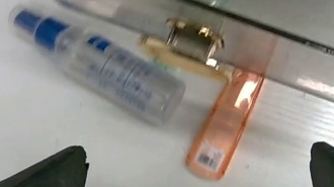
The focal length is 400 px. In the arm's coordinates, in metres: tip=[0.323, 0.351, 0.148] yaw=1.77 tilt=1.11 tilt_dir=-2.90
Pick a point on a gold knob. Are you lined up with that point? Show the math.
Gold knob: pixel (189, 42)
Where the gripper would land if lowered vertically: (219, 170)
Offset right in the picture ≈ -0.003 m
Offset up in the picture ≈ 0.041 m
Picture right, in the arm's axes = (cos(yaw), sin(yaw)) = (cos(1.77), sin(1.77)) = (-0.198, 0.980)
Picture up, in the arm's axes = (-sin(yaw), cos(yaw)) = (-0.980, -0.198)
Move = offset right * picture right + offset up * picture up = -0.003 * (-0.198, 0.980) + 0.041 * (-0.980, -0.198) = (-0.040, -0.011) m
Goal = tip + move = (0.323, 0.351) + (-0.040, -0.011) = (0.283, 0.340) m
Distance to move = sqrt((-0.040)^2 + (-0.011)^2) = 0.041 m
Lined up (within 0.02 m)? 0.041 >= 0.02, so no
